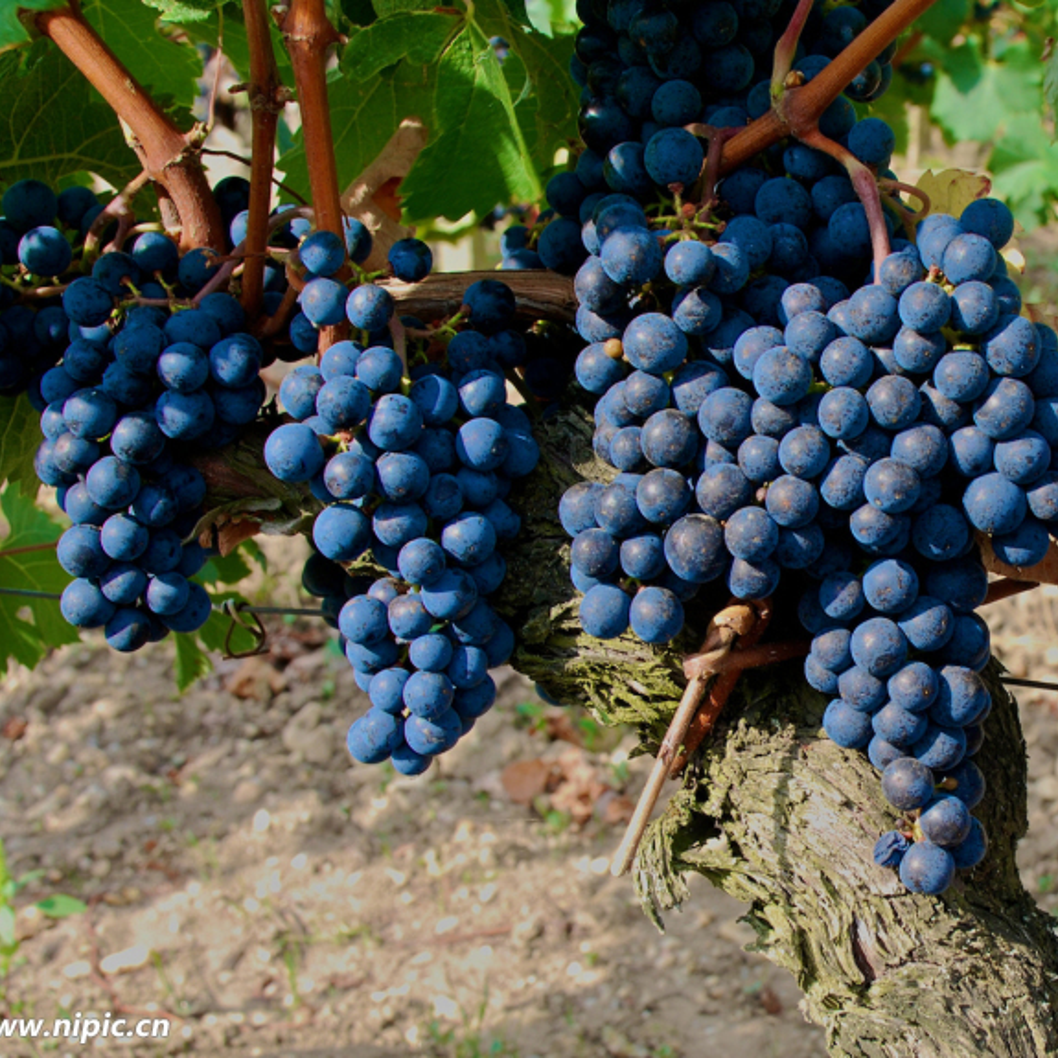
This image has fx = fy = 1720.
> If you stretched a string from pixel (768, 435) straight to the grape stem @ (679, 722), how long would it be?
10.4 cm
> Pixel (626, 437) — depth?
48.7 cm
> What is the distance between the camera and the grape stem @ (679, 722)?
53.1 cm
